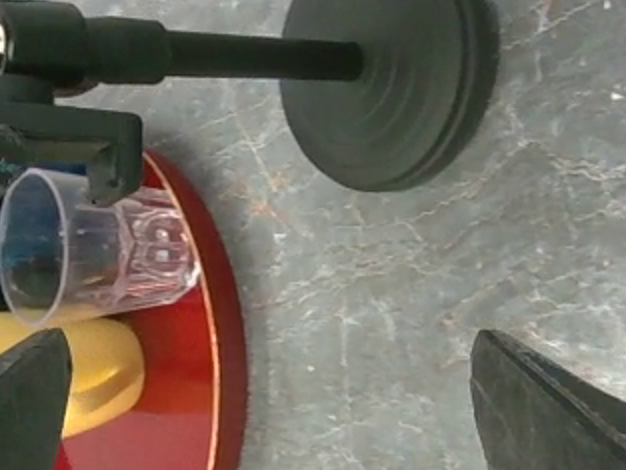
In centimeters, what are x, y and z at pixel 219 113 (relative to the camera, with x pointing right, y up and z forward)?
(-5.3, 6.9, 44.0)

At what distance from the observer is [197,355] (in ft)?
1.475

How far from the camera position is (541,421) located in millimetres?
111

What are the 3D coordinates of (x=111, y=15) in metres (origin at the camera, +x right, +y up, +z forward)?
(-0.137, 0.149, 0.525)

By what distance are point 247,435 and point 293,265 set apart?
0.100 metres

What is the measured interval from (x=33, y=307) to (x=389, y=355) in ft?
0.668

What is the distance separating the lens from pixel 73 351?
1.466 feet

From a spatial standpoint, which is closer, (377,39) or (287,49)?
(287,49)

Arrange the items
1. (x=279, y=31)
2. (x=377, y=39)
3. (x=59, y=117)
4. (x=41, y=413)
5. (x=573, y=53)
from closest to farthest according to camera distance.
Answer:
(x=41, y=413) < (x=59, y=117) < (x=573, y=53) < (x=377, y=39) < (x=279, y=31)

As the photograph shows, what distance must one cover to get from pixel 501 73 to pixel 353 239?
0.103 meters

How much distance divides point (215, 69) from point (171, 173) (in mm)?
181

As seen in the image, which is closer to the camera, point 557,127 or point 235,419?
point 557,127

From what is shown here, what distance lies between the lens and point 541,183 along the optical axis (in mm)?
299

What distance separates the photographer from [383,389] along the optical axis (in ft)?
1.161

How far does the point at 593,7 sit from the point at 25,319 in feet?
1.020

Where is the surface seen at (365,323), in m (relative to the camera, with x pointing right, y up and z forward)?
(0.024, -0.040, 0.362)

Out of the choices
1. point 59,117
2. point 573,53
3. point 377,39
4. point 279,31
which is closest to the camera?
point 59,117

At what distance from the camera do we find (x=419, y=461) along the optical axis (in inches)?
13.39

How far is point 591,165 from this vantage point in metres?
0.284

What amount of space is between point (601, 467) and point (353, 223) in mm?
277

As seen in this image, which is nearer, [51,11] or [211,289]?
[51,11]

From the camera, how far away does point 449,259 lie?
329 millimetres

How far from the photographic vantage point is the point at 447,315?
330 mm
